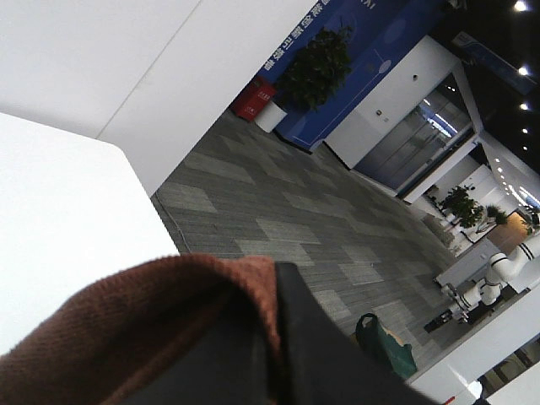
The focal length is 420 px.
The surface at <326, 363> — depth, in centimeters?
7.0 centimeters

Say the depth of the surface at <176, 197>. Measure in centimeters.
284.9 centimeters

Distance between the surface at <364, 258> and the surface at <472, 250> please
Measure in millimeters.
2569 millimeters

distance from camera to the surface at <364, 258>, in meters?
4.673 meters

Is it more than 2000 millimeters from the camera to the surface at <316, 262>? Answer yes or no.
yes

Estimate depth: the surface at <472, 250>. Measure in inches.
247.9 inches

